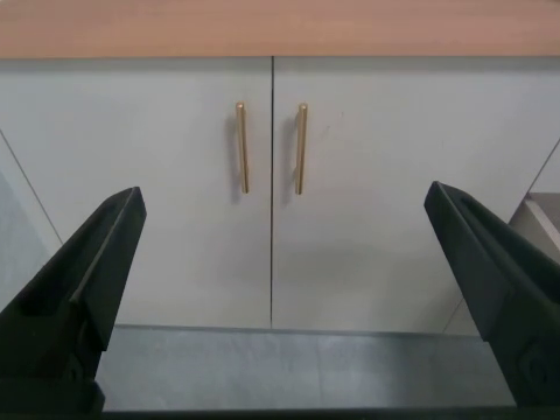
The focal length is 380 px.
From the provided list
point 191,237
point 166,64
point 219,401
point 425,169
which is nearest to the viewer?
point 166,64

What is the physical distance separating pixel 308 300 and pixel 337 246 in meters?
0.176

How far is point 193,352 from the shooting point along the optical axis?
0.935 meters

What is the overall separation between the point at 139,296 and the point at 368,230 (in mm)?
495

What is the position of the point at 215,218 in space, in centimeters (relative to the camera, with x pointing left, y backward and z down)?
(10.9, -62.6, 1.5)

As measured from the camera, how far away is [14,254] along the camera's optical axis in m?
0.602

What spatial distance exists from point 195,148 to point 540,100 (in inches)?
17.60

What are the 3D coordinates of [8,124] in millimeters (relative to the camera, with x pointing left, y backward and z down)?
(383, -506, -121)

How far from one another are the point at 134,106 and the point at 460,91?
1.347 ft

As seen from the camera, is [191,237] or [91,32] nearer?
[91,32]

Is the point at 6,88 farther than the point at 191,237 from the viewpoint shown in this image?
No

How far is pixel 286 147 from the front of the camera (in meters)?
0.529

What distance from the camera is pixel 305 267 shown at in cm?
71.4

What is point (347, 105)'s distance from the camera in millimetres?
485

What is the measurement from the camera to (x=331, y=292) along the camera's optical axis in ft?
2.512

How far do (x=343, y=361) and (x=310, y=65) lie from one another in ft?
2.392

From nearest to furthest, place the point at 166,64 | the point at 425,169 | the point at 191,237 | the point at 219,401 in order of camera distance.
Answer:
the point at 166,64 → the point at 425,169 → the point at 191,237 → the point at 219,401

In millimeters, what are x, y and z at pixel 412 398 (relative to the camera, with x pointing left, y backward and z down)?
(-302, -865, 432)

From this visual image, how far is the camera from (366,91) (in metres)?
0.472

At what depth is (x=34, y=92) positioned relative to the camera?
0.473m

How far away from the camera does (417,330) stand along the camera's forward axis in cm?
86.2

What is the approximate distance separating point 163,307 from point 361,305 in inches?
16.71
